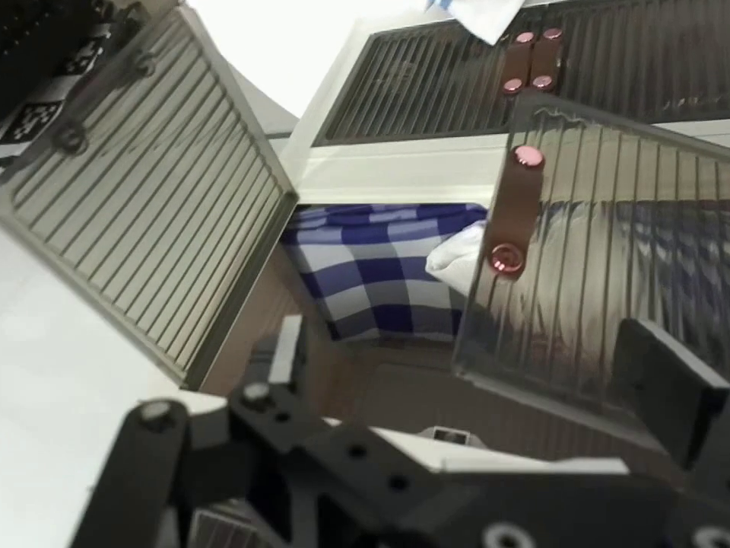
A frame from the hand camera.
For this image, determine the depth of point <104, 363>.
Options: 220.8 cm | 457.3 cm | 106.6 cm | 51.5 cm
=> 106.6 cm
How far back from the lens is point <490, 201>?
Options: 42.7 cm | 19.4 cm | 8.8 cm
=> 42.7 cm
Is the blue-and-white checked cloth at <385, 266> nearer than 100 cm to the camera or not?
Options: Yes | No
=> Yes
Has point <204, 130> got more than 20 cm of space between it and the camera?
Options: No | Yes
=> Yes
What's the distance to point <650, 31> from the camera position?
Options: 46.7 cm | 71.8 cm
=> 46.7 cm
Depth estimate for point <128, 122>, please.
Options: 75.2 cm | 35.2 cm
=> 35.2 cm
